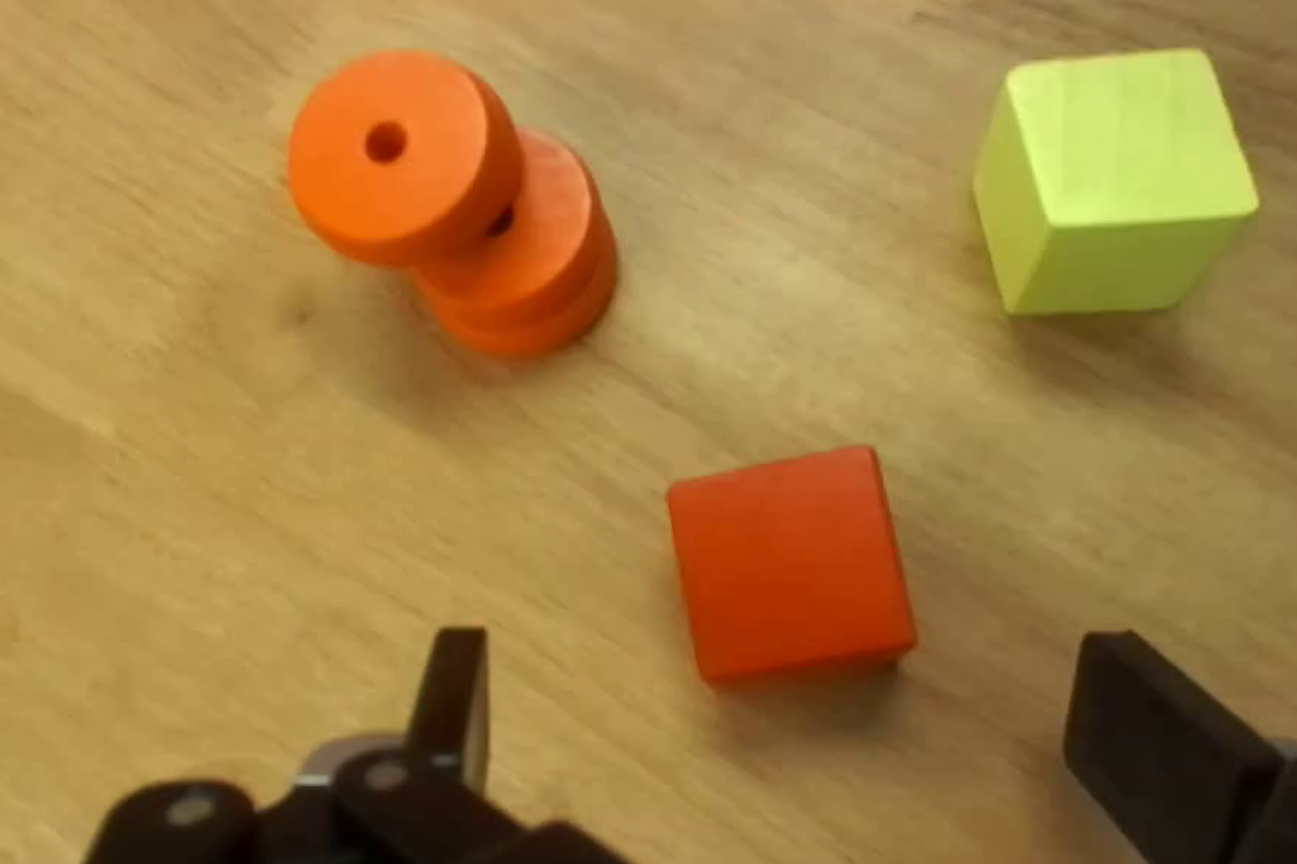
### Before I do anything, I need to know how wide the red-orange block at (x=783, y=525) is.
Roughly 0.032 metres.

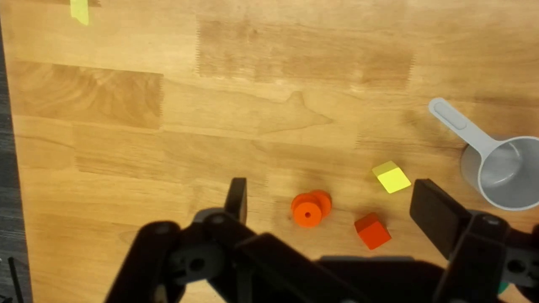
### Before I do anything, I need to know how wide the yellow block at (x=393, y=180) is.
Roughly 0.029 metres.

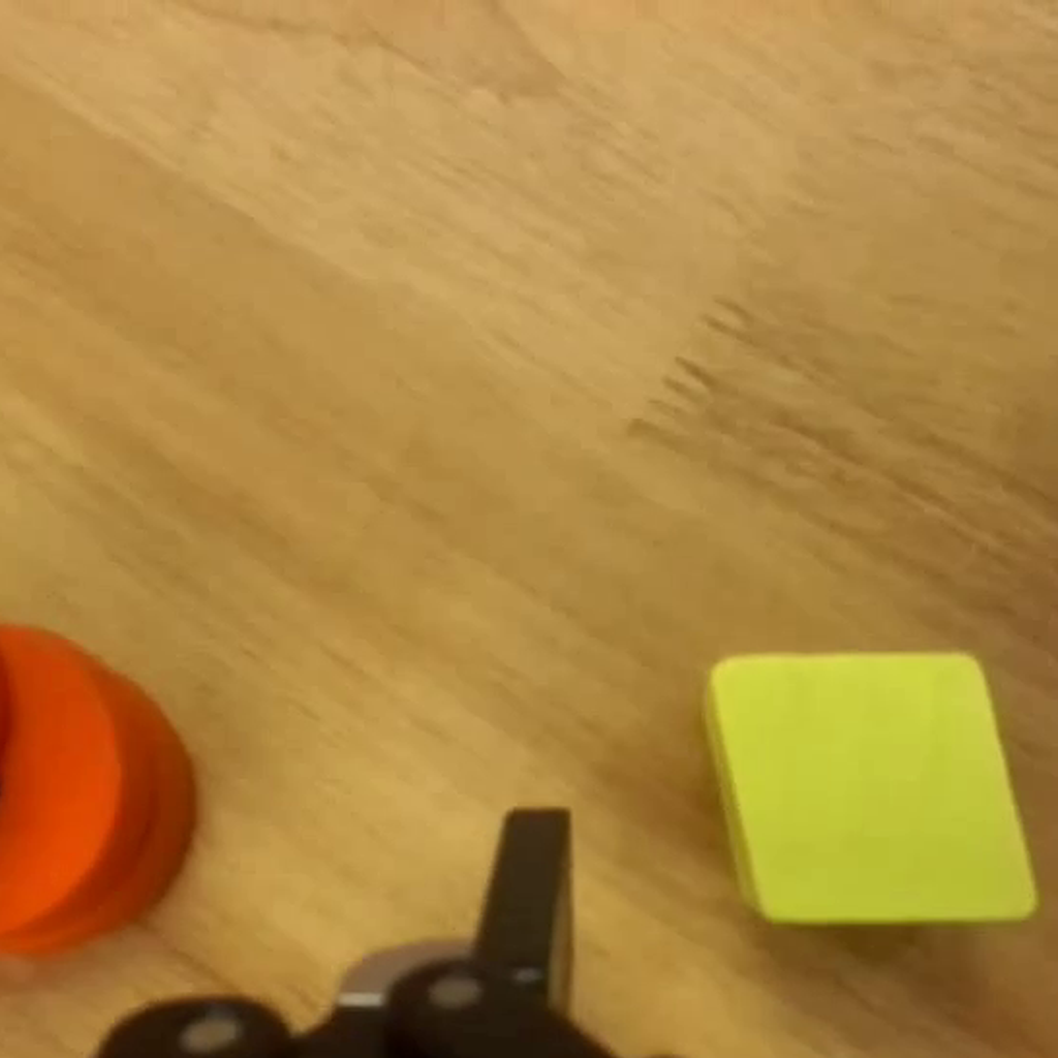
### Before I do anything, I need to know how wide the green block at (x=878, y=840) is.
Roughly 0.030 metres.

